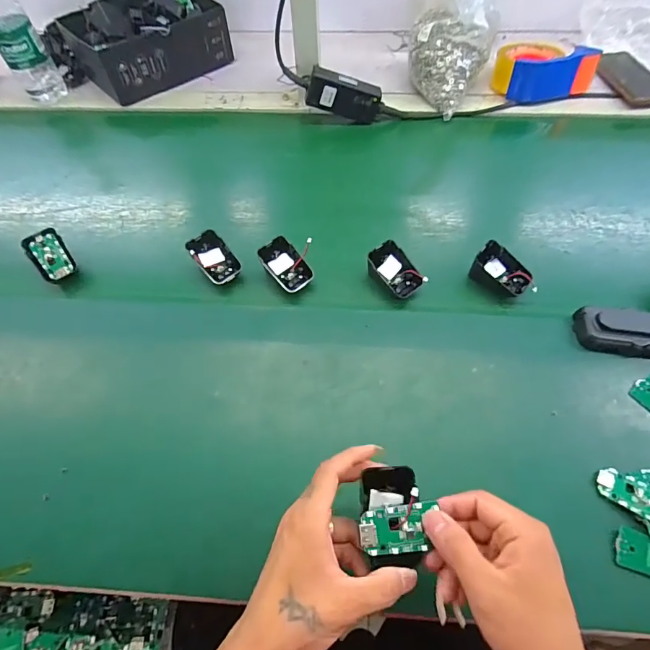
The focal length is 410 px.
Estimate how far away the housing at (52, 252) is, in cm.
52.6
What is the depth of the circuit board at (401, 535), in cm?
29.7
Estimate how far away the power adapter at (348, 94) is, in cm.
65.3
